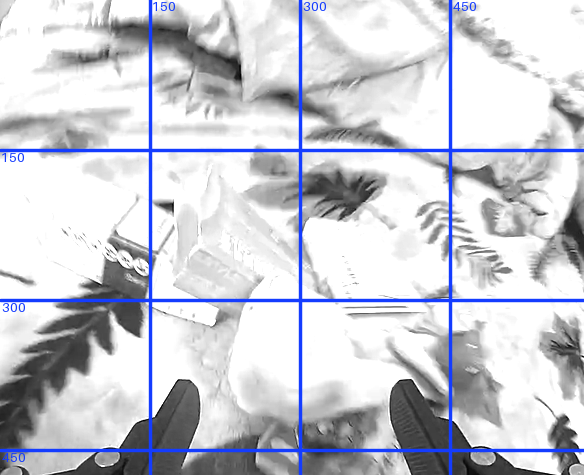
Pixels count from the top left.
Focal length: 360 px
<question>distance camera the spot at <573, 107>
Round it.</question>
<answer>roughly 60 cm</answer>
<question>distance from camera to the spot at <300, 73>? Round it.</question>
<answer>roughly 43 cm</answer>
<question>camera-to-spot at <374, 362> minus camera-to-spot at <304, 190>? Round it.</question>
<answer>roughly -19 cm</answer>
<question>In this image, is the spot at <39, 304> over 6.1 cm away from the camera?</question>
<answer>yes</answer>
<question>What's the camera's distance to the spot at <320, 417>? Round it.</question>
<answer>roughly 14 cm</answer>
